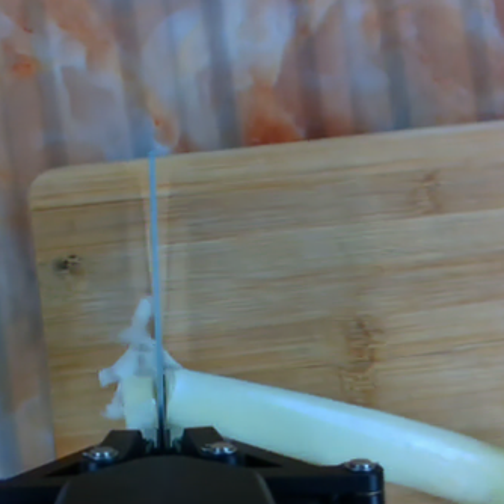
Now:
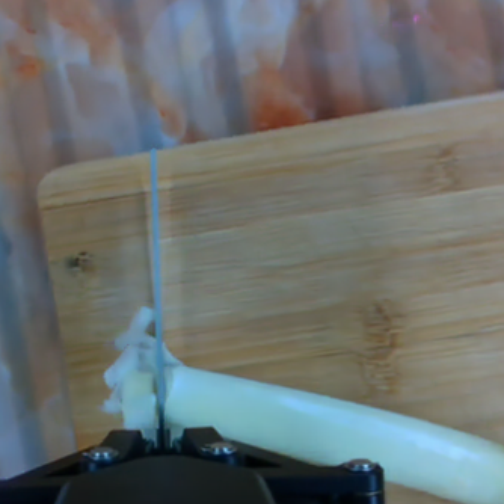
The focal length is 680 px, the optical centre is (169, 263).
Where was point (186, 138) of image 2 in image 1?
[179, 148]
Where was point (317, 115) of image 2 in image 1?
[307, 134]
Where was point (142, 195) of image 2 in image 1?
[138, 201]
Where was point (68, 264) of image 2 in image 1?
[56, 267]
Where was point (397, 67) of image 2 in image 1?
[385, 92]
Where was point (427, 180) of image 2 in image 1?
[411, 202]
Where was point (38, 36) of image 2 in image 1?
[35, 36]
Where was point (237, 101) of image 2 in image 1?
[231, 115]
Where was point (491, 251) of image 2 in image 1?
[467, 273]
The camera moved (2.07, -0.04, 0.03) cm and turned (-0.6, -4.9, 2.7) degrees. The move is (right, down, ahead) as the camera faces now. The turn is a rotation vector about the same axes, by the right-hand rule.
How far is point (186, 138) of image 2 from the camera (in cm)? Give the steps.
Same point in image 1: (179, 148)
Lens distortion: small
Corrected for the turn = (179, 148) rotated by (0.6, 4.9, -2.7) degrees = (232, 138)
Parallax in x = 232 - 186 = 46 px
Pixels from centre = 232 - 169 = 63 px
Depth = (focal length * move right - pixels from centre * move ahead) / parallax = (680 * 2.07 - 63 * 0.03) / 46 = (1407.6 - 1.89) / 46 = 1405.71 / 46 = 30.6 cm
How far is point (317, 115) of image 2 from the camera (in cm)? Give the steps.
Same point in image 1: (307, 134)
Lens distortion: small
Corrected for the turn = (307, 134) rotated by (0.6, 4.9, -2.7) degrees = (362, 116)
Parallax in x = 362 - 317 = 45 px
Pixels from centre = 362 - 169 = 193 px
Depth = (focal length * move right - pixels from centre * move ahead) / parallax = (680 * 2.07 - 193 * 0.03) / 45 = (1407.6 - 5.79) / 45 = 1401.81 / 45 = 31.2 cm
